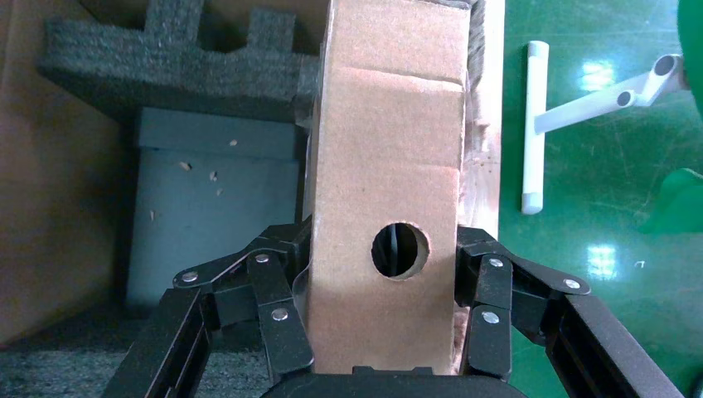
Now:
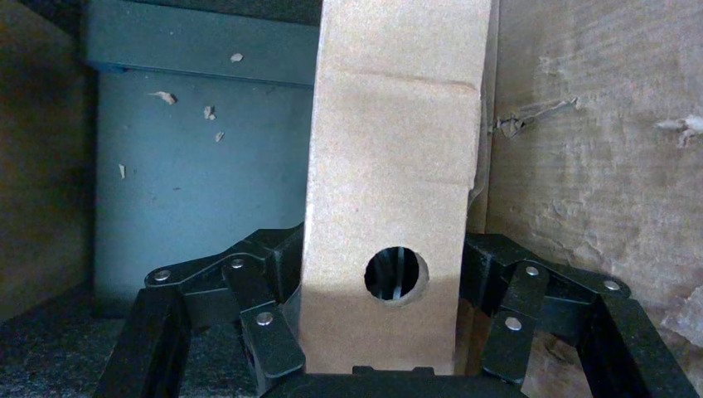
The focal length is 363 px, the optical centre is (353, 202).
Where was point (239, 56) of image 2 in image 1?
[235, 142]
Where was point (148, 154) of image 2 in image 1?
[170, 204]
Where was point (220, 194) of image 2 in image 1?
[218, 231]
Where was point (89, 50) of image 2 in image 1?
[139, 139]
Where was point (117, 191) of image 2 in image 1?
[147, 228]
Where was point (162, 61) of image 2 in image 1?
[185, 145]
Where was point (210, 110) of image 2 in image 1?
[214, 174]
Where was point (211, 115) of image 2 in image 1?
[214, 177]
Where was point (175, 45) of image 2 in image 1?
[193, 134]
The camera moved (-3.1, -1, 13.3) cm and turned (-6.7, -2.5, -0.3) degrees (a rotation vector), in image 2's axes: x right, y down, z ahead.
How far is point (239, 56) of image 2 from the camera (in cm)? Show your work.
Same point in image 1: (235, 142)
Lens distortion: small
Without the rotation = (235, 142) rotated by (6.7, 2.5, 0.3) degrees = (250, 98)
Disparity in y = 98 - 56 = 42 px
Pixels from centre = 98 - 202 = -104 px
Depth = (focal length * move down - pixels from centre * move ahead) / disparity = (363 * (-1) - (-104) * 13.3) / 42 = (-363 - (-1383.2)) / 42 = 1020.2 / 42 = 24.3 cm
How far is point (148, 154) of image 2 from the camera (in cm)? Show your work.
Same point in image 1: (170, 204)
Lens distortion: small
Without the rotation = (170, 204) rotated by (6.7, 2.5, 0.3) degrees = (188, 161)
Disparity in x = 188 - 148 = 40 px
Pixels from centre = 188 - 353 = -165 px
Depth = (focal length * move right - pixels from centre * move ahead) / disparity = (363 * (-3.1) - (-165) * 13.3) / 40 = (-1125.3 - (-2194.5)) / 40 = 1069.2 / 40 = 26.7 cm
